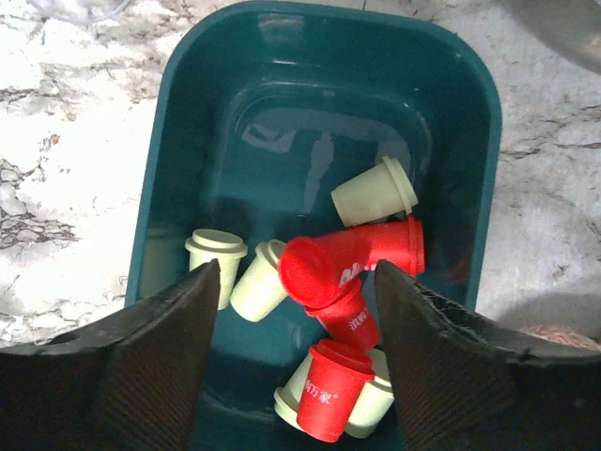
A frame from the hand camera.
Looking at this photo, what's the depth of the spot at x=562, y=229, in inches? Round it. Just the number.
9
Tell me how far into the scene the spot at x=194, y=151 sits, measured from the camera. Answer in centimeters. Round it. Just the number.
21
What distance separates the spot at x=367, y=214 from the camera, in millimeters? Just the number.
211
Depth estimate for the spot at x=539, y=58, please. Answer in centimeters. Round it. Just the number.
23
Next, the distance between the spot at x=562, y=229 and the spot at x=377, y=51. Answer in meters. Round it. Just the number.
0.16
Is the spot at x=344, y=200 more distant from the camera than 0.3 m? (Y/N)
N.
